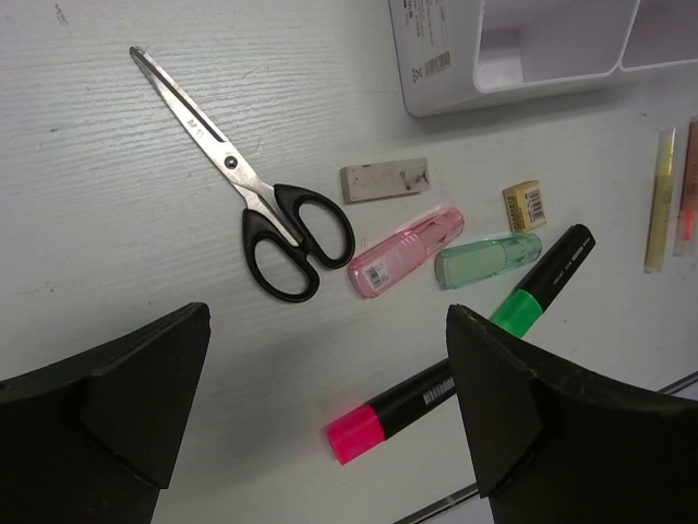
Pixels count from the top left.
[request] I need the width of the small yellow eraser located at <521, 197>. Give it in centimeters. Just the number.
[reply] 2.4
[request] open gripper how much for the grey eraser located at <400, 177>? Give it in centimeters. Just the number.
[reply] 2.0
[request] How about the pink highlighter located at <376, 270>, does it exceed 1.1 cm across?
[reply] Yes.
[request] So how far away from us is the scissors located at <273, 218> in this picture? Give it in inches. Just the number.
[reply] 9.6
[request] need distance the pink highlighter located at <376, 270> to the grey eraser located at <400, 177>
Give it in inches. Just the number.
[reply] 2.3
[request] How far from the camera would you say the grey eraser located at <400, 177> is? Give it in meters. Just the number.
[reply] 0.259
